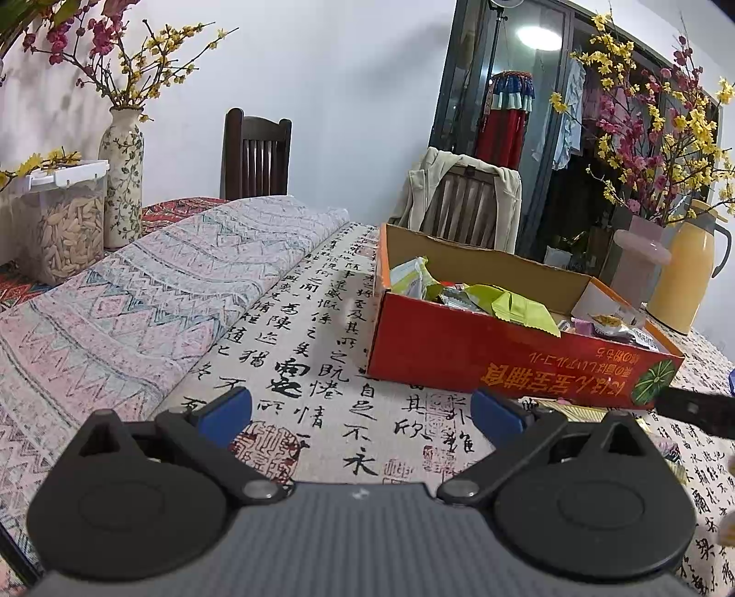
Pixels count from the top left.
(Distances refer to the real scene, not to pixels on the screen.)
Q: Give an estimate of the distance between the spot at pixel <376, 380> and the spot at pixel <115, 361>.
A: 7.6 inches
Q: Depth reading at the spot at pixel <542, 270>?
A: 16.6 inches
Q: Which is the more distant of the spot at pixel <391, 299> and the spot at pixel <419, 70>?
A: the spot at pixel <419, 70>
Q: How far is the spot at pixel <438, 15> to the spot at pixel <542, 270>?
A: 77.6 inches
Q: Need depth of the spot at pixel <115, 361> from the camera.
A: 7.5 inches
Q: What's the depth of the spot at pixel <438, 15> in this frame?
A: 57.3 inches
